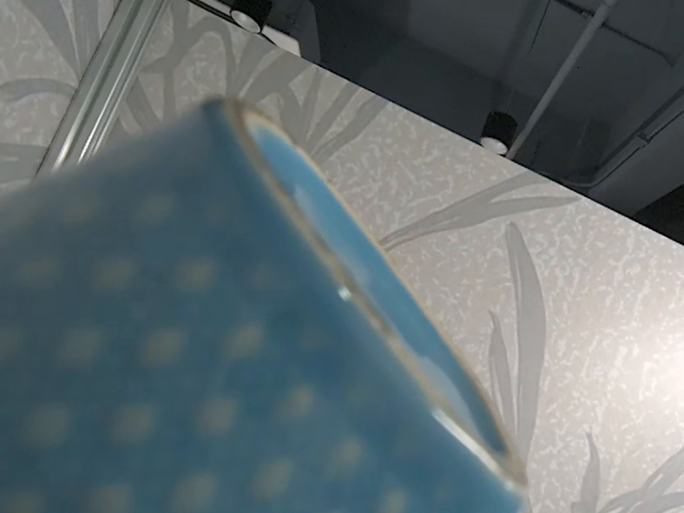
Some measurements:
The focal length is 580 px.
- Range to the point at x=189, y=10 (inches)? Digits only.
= 29.5
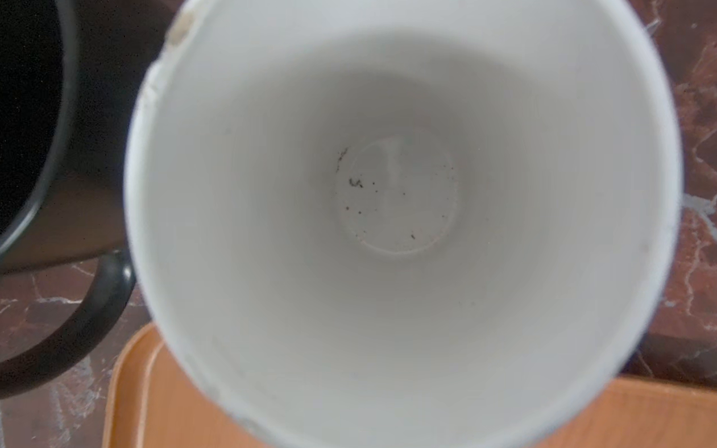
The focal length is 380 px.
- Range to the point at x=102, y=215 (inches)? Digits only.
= 3.6
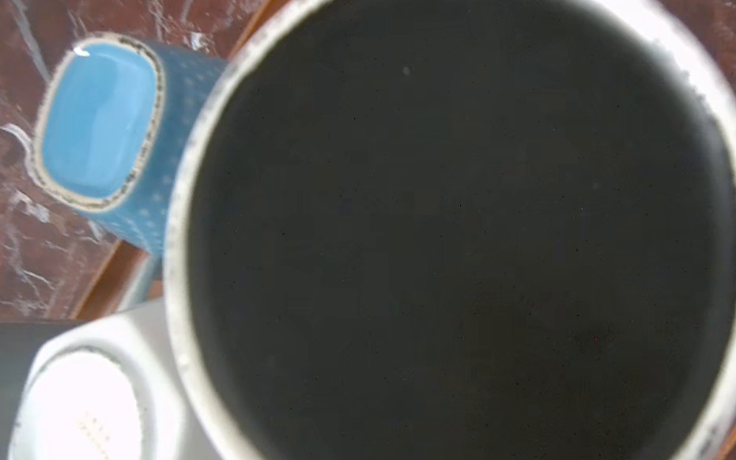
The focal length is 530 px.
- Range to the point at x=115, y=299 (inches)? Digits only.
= 12.1
